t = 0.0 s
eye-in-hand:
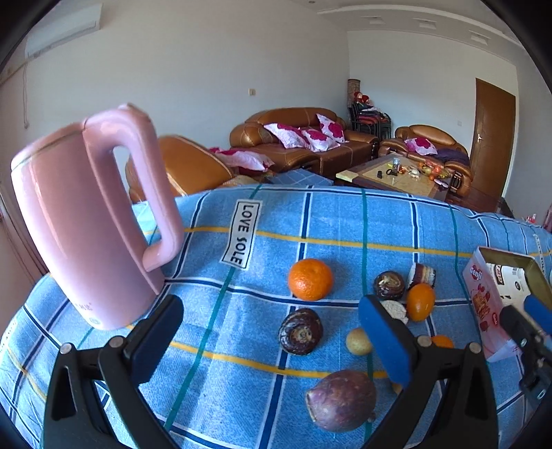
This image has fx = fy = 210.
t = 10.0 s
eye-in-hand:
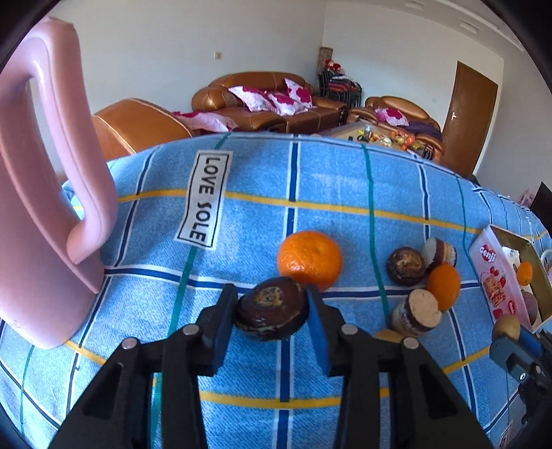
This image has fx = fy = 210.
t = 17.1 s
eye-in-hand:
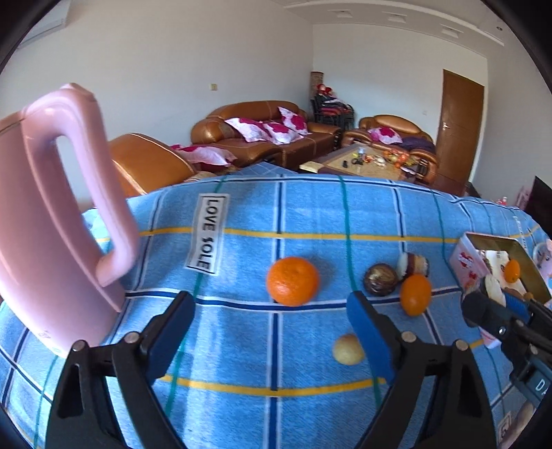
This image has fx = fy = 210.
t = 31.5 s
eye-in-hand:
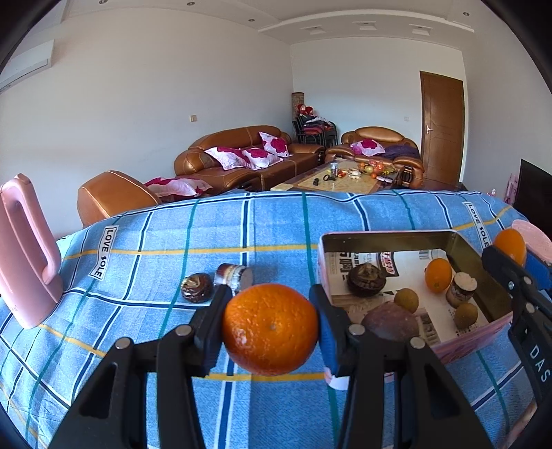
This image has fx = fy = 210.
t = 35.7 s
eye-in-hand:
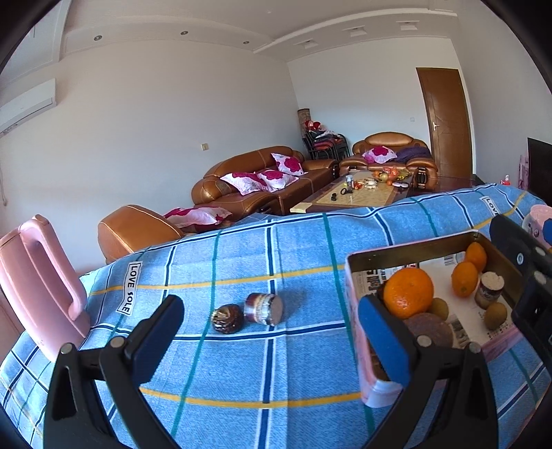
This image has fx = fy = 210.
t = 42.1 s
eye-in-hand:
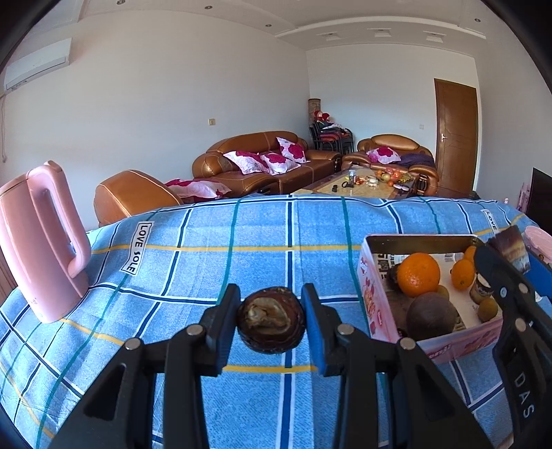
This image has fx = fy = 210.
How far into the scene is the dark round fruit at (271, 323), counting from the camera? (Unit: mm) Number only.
94
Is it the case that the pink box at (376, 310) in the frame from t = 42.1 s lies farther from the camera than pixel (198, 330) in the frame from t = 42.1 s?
Yep
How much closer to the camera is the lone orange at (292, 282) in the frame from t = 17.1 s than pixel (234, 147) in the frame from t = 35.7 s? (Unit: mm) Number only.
2654
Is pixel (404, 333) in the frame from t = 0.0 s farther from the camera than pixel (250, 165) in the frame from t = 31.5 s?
Nope
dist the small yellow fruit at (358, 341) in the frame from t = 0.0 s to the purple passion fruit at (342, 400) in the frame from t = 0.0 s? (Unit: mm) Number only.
66
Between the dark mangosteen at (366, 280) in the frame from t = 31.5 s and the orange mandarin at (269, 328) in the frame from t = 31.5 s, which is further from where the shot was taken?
dark mangosteen
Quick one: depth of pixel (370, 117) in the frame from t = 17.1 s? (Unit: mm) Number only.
3022
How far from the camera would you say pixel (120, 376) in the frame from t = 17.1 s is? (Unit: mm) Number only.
45
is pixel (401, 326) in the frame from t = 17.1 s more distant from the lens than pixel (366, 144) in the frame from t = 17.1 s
Nope
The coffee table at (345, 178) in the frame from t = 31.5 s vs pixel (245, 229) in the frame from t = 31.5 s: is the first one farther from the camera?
Yep
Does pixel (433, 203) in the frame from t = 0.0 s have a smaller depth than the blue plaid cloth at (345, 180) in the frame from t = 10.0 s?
Nope
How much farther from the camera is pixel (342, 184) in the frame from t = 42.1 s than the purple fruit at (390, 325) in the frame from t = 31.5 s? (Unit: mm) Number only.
1482
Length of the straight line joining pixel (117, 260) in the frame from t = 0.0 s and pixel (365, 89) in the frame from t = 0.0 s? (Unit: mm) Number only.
4660
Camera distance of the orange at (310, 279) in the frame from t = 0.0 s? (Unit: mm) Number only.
198
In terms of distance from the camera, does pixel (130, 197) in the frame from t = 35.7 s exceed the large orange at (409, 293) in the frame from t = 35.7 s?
Yep
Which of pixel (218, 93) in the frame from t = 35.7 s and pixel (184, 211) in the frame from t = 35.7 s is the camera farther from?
pixel (218, 93) in the frame from t = 35.7 s
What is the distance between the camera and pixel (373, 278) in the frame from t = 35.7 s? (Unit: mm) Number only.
221
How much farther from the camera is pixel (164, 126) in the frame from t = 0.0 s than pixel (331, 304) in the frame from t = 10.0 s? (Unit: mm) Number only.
1541
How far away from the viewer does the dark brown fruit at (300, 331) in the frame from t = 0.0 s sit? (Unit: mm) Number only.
163
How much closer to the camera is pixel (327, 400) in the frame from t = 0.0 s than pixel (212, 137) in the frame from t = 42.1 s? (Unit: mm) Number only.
2325
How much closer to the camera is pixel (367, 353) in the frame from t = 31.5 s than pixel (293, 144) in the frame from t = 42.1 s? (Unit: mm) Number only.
2866
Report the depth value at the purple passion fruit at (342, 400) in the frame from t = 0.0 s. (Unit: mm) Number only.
95
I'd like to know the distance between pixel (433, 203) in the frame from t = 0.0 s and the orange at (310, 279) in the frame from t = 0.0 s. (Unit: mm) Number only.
236
